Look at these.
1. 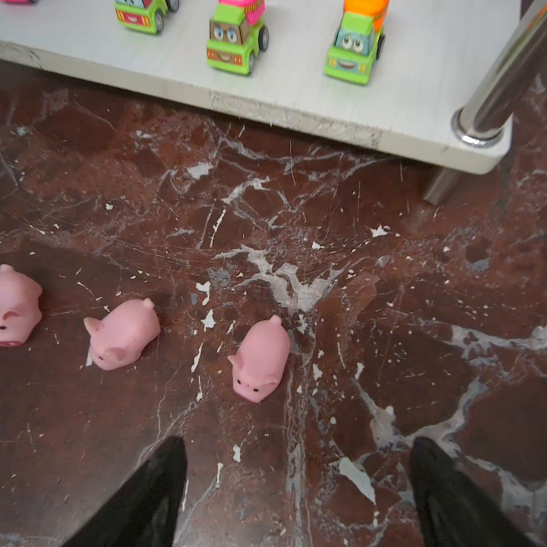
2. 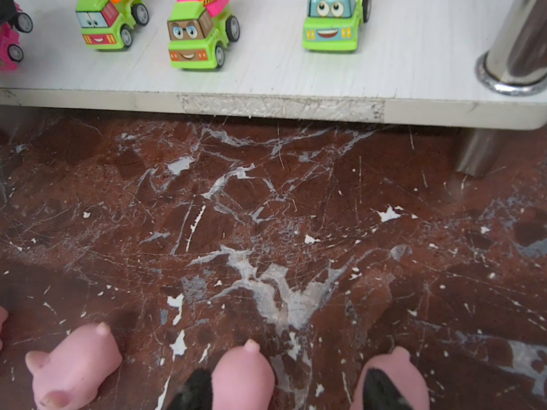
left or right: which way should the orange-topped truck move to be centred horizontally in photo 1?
left
